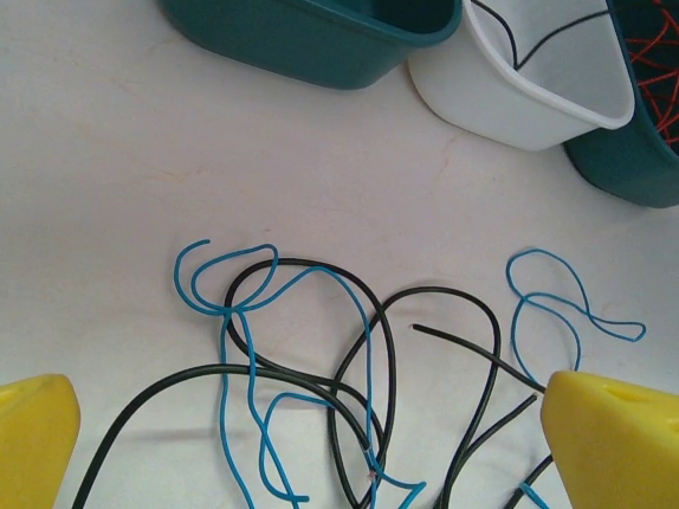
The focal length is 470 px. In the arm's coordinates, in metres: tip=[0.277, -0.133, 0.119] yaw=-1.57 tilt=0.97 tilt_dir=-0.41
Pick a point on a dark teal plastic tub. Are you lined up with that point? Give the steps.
Dark teal plastic tub: pixel (322, 12)
Spot straight below the gripper: (173, 413)
Gap right in the image ≈ 0.032 m
Gap up in the image ≈ 0.160 m
Image right, in the arm's axes = (cos(yaw), sin(yaw)) = (cos(-1.57), sin(-1.57)) = (0.001, -1.000)
Image up, in the arm's axes = (-sin(yaw), cos(yaw)) = (1.000, 0.001)
Move = gap right × image right + gap up × image up = 0.032 × (0.001, -1.000) + 0.160 × (1.000, 0.001) = (0.160, -0.032) m
Goal = tip + move = (0.277, -0.133) + (0.160, -0.032) = (0.437, -0.165) m
Distance to move = √(0.160² + (-0.032)²) = 0.163 m
Lined up (within 0.02 m)? 0.163 ≥ 0.02, so no
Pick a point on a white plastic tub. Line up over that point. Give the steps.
White plastic tub: pixel (573, 89)
Spot straight below the gripper: (173, 413)
Gap right in the image ≈ 0.278 m
Gap up in the image ≈ 0.234 m
Image right, in the arm's axes = (cos(yaw), sin(yaw)) = (cos(-1.57), sin(-1.57)) = (0.001, -1.000)
Image up, in the arm's axes = (-sin(yaw), cos(yaw)) = (1.000, 0.001)
Move = gap right × image right + gap up × image up = 0.278 × (0.001, -1.000) + 0.234 × (1.000, 0.001) = (0.234, -0.278) m
Goal = tip + move = (0.277, -0.133) + (0.234, -0.278) = (0.511, -0.411) m
Distance to move = √(0.234² + (-0.278)²) = 0.363 m
Lined up before moving (within 0.02 m)? 0.363 ≥ 0.02, so no
